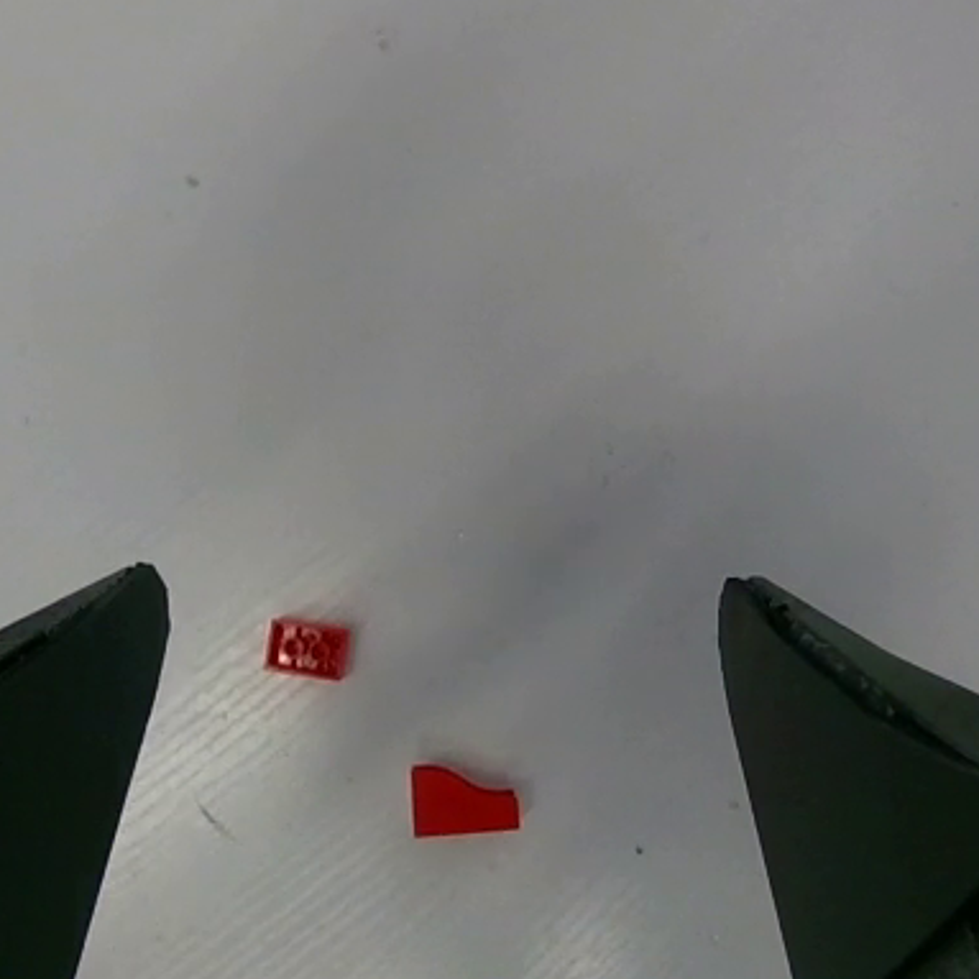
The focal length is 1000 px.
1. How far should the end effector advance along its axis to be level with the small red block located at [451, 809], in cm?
3.1 cm
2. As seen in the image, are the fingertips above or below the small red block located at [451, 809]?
above
